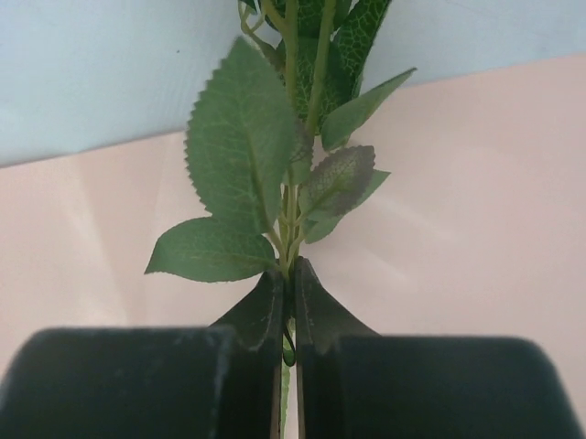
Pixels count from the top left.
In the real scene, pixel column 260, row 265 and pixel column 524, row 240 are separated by 136 mm, point to point.
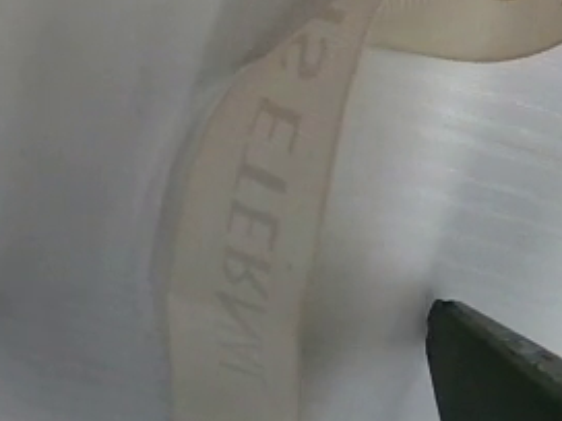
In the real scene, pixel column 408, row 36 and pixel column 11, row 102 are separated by 63 mm, point to point.
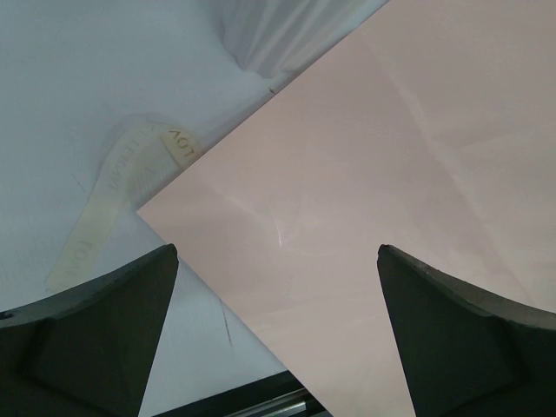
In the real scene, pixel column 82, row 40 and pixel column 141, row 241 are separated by 168 mm, point to point.
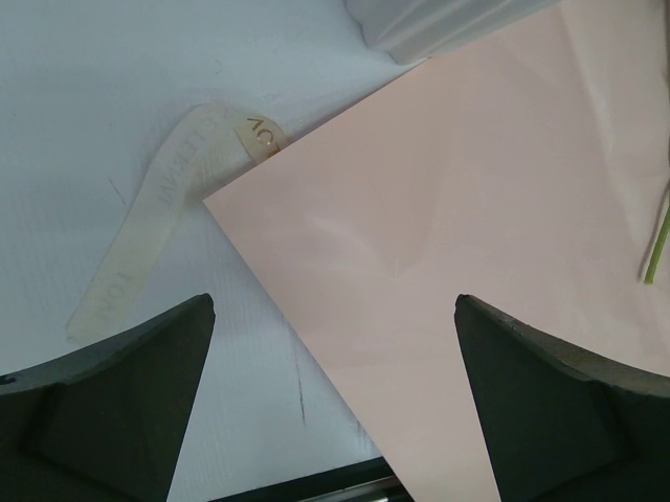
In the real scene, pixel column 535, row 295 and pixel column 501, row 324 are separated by 234 mm, point to point.
